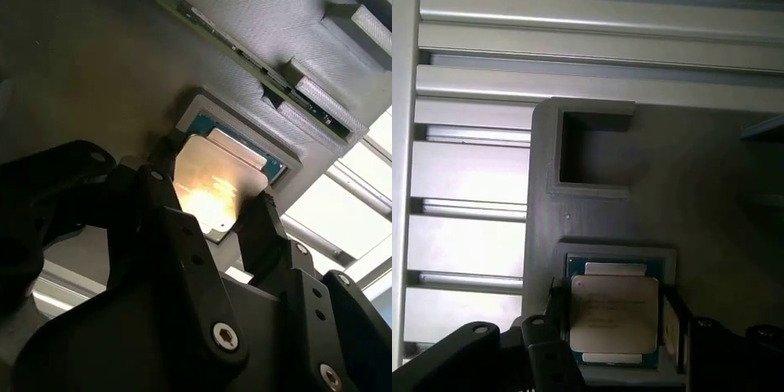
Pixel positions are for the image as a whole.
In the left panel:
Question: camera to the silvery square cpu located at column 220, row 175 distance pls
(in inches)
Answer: approx. 5.7 inches

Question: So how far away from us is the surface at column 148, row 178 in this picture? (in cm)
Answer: approx. 11.2 centimetres

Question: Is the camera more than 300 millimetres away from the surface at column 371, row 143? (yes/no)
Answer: no

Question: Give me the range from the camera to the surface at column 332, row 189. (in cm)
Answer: approx. 17.2 centimetres

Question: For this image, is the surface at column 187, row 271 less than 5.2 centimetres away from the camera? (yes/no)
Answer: no

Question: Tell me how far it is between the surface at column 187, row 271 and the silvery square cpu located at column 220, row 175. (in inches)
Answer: approx. 3.0 inches

